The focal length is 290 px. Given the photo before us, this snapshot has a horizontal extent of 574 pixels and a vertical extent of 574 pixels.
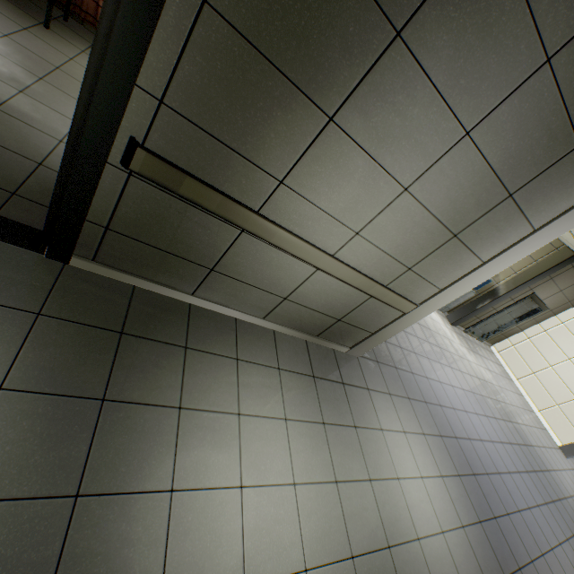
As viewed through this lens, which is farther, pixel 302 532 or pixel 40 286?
pixel 302 532

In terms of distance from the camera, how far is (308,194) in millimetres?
2066

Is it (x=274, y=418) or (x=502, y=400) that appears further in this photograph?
(x=502, y=400)

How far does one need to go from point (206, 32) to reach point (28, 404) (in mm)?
2138

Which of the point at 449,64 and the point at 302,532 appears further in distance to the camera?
the point at 302,532

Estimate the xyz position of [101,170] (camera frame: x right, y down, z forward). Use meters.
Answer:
(-1.11, -0.70, 1.72)

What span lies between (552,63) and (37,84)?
4668mm

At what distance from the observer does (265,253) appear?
7.97 feet

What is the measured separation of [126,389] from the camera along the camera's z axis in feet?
6.36

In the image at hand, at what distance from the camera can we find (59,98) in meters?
3.30

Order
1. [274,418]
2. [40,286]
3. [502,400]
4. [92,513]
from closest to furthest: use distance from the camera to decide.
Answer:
[92,513], [40,286], [274,418], [502,400]

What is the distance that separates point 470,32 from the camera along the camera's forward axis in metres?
1.50

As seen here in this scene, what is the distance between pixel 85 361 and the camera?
6.18ft

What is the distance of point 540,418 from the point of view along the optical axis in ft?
28.4

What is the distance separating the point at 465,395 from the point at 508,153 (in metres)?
5.46

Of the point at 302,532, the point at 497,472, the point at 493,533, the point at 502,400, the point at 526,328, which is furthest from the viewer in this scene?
the point at 526,328

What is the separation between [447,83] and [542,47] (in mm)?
513

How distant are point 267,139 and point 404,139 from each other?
35.0 inches

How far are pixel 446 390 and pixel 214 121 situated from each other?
19.3ft

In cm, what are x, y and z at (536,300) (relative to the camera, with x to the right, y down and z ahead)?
(717, 37, 823)

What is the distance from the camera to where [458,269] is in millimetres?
2973

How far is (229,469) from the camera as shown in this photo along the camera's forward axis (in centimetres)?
206

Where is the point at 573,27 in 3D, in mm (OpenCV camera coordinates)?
(1542, -1397, 1544)
